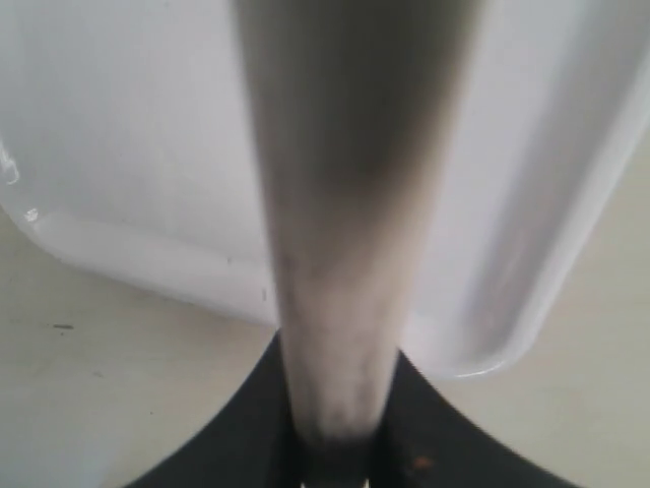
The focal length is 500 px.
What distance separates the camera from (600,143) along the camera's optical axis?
4.98 inches

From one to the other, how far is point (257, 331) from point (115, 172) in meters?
0.085

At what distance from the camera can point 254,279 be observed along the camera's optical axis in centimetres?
18.9

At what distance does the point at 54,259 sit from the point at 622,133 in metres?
0.225

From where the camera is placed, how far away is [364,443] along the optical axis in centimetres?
9.1

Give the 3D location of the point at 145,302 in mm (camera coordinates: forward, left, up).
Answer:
(224, 79, -35)

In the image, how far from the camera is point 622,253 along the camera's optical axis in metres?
0.140

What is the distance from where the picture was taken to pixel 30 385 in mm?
306

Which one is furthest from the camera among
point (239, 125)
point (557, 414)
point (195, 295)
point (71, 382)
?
point (71, 382)

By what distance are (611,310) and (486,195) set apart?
0.053 m

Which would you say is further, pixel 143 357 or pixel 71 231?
pixel 143 357

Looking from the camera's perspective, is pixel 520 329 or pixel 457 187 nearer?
pixel 457 187

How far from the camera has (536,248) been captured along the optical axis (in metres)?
0.147

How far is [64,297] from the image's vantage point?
24.2 centimetres

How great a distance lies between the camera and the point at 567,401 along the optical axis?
177 millimetres

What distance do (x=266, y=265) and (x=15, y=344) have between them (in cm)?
18.8

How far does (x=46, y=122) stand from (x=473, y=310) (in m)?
0.162

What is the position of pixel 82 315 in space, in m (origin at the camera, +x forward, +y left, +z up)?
(0.246, 0.117, -0.045)

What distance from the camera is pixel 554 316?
0.158 meters

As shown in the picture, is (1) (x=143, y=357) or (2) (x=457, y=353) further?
(1) (x=143, y=357)

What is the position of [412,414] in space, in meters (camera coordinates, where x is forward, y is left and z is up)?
(0.079, -0.014, -0.030)

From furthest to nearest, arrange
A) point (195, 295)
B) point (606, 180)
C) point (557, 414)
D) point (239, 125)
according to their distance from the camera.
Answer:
1. point (195, 295)
2. point (557, 414)
3. point (239, 125)
4. point (606, 180)

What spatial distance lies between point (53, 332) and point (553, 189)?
248 mm
